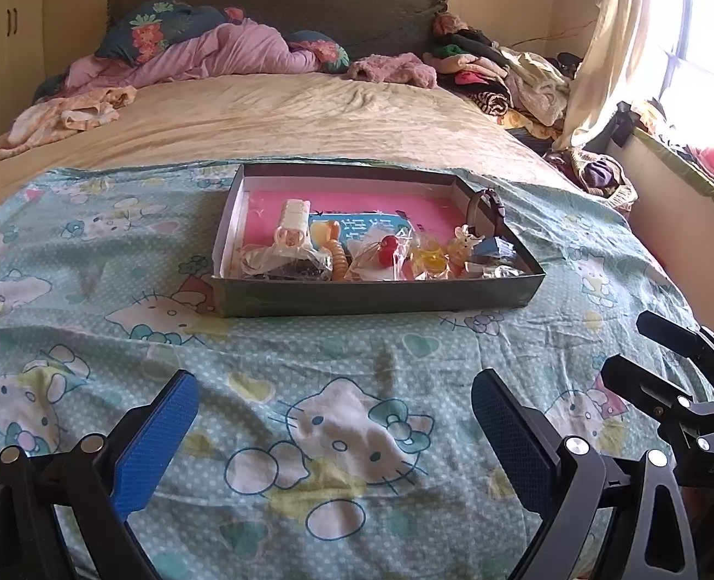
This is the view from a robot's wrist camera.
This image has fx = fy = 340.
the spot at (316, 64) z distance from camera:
1.28m
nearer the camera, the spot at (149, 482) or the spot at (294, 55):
the spot at (149, 482)
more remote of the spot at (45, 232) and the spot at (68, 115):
the spot at (68, 115)
